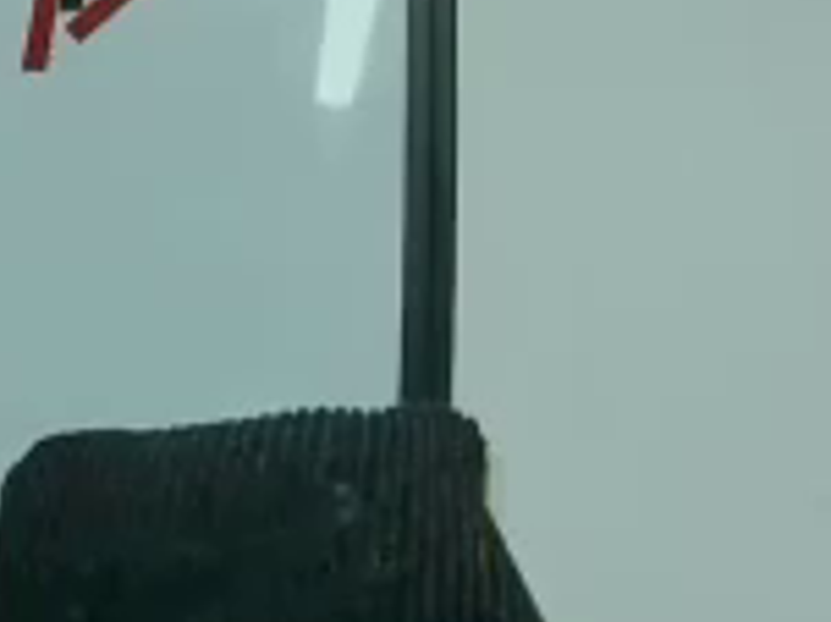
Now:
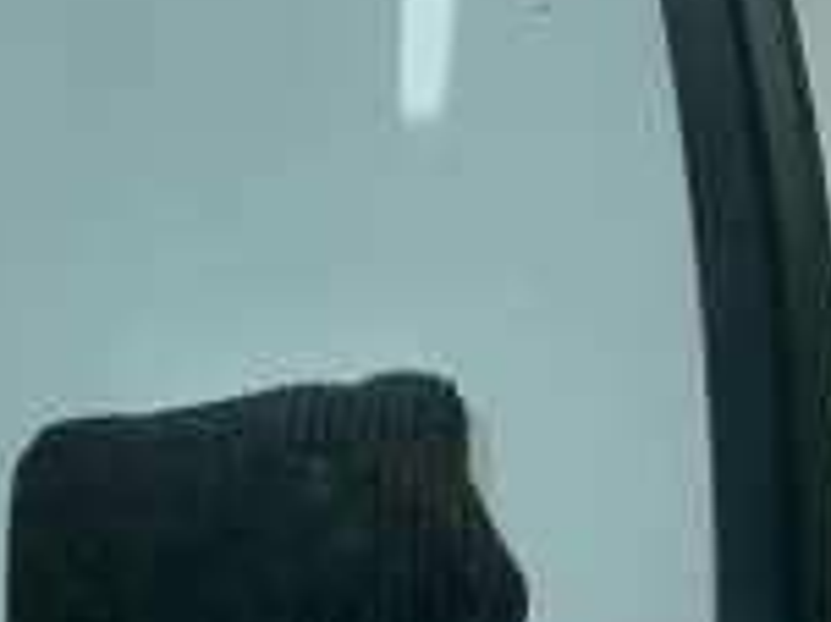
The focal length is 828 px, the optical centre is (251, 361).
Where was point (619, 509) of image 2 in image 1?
[366, 319]
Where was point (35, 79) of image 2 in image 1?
[154, 137]
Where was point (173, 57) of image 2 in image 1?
[212, 136]
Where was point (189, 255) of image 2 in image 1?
[215, 216]
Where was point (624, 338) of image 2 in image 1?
[373, 259]
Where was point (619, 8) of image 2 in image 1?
[387, 135]
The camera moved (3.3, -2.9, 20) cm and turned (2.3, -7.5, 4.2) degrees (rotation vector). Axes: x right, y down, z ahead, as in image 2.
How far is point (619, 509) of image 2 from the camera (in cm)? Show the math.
In image 1: (366, 319)
Lens distortion: too large to triangulate
Depth ≈ 10.9 cm
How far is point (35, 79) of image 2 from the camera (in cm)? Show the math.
In image 1: (154, 137)
Lens distortion: too large to triangulate
Depth ≈ 13.0 cm
